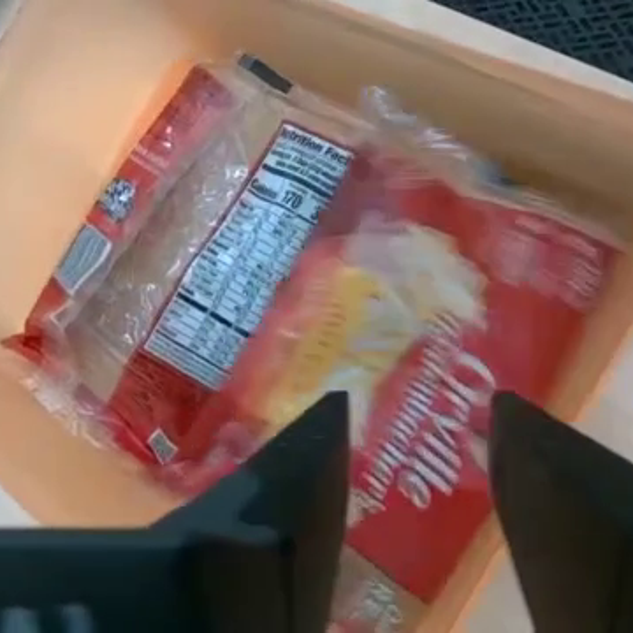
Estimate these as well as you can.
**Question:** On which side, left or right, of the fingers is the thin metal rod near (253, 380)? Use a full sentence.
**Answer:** This photo doesn't show any thin metal rod.

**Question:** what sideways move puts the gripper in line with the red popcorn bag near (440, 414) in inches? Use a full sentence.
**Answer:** The arm's lateral step to align the jaws with the red popcorn bag near (440, 414) is 0.6in right.

